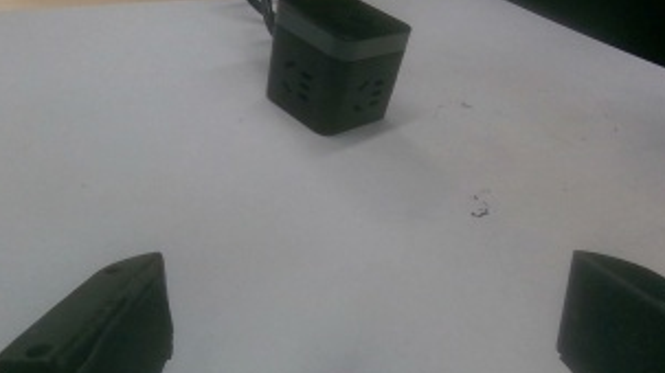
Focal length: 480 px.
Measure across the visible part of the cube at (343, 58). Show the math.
Physical size ≈ 7.4 cm
Endpoints: (271, 53), (400, 63)
Size in pixels = √((400 − 271)² + (63 − 53)²) = 129 px
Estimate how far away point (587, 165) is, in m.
0.314
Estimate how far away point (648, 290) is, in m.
0.075
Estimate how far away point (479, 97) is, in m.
0.362
